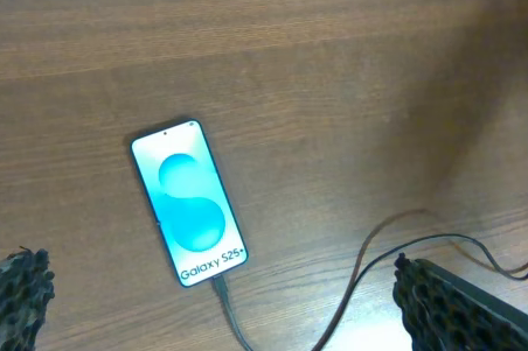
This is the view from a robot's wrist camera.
how far in front of the tool tip is the phone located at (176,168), along the approach
[m] Number only. 0.262
need to line the fingers up with the phone, which way, left or right? left
